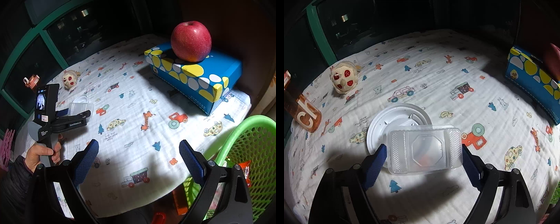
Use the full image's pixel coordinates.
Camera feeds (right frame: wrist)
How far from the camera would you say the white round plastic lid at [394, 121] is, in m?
The white round plastic lid at [394, 121] sits 0.169 m from the camera.
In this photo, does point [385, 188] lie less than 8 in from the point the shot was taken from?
Yes
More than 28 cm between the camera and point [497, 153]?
No
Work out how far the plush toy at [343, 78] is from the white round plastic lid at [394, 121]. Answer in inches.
A straight line from the plush toy at [343, 78] to the white round plastic lid at [394, 121] would be 7.0 in long.
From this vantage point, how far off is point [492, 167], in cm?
The camera is separated from point [492, 167] by 6.7 cm.
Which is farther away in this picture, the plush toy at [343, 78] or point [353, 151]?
Ranking the plush toy at [343, 78] and point [353, 151] by depth, the farther comes out as the plush toy at [343, 78].
